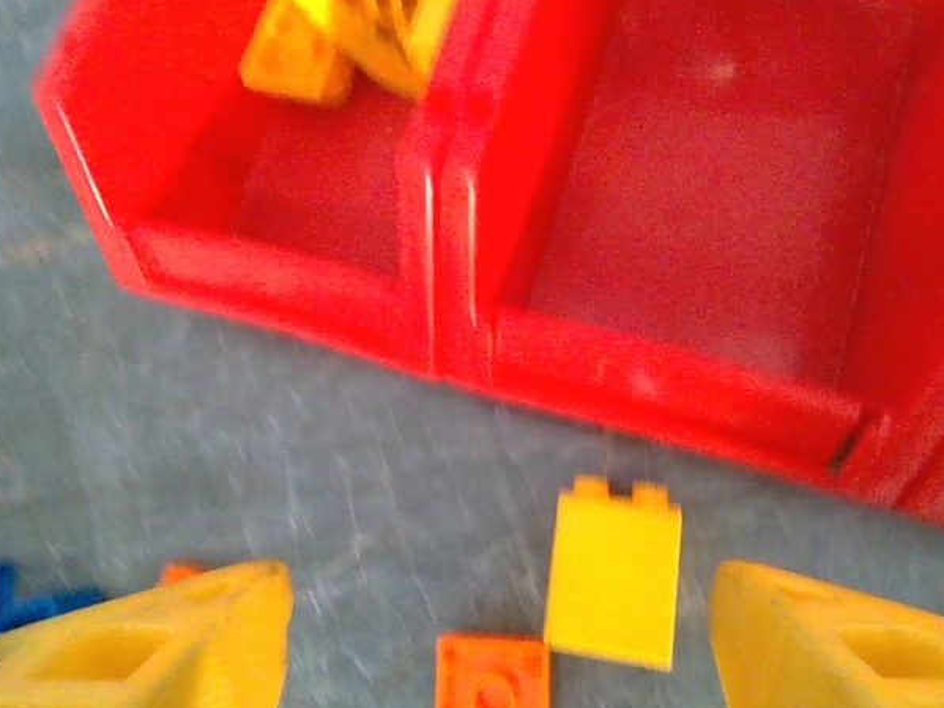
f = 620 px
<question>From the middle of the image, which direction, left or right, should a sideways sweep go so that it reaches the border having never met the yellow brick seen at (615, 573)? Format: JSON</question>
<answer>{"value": "left"}</answer>
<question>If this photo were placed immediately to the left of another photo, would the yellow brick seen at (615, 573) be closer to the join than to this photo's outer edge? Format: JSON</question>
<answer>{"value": "yes"}</answer>
